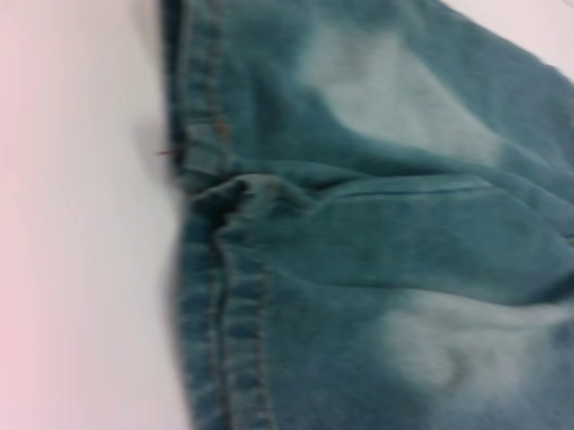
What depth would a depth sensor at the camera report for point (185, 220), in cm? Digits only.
22.6
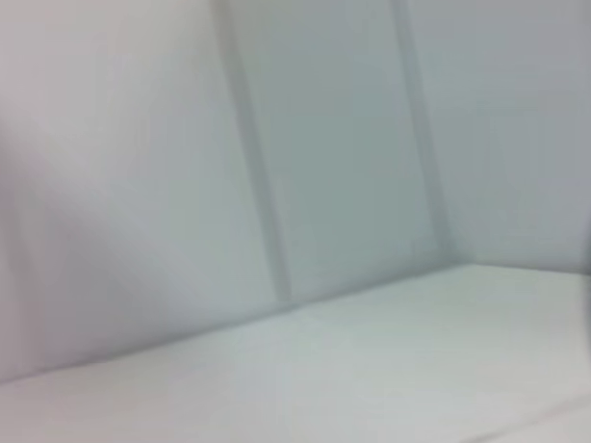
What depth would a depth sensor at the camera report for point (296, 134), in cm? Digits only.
103.0
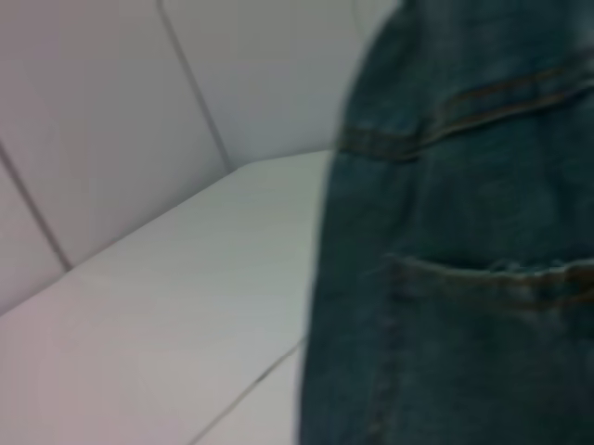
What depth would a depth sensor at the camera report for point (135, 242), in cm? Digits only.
87.9
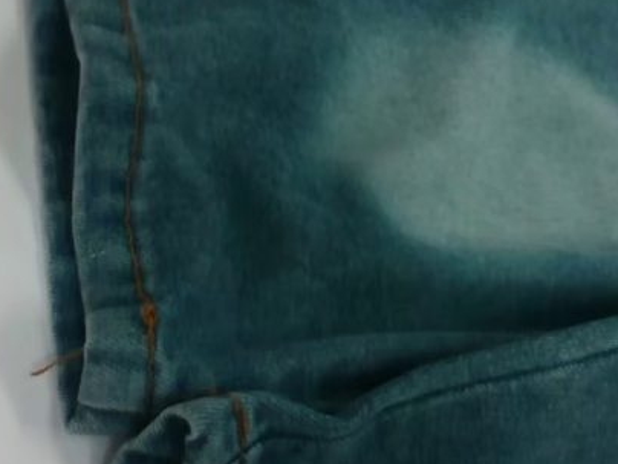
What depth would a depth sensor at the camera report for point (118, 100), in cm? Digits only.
23.1
